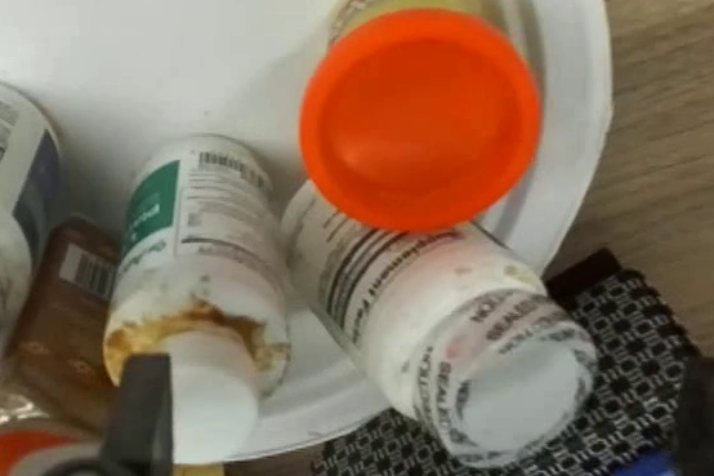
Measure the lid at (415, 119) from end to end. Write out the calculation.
True size ≈ 5.1 cm
Edges: (300, 119), (540, 119)
Size in the image = 540 − 300 = 240 px
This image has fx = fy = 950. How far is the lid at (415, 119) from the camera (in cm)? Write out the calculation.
Depth = focal length × true size / size in the image = 950 × 5.1 / 240 = 20.2 cm
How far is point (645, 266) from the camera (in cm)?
29.2
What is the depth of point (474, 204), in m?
0.212
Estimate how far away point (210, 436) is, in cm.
19.4
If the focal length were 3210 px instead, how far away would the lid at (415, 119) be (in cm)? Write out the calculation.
Depth = focal length × true size / size in the image = 3210 × 5.1 / 240 = 68.2 cm
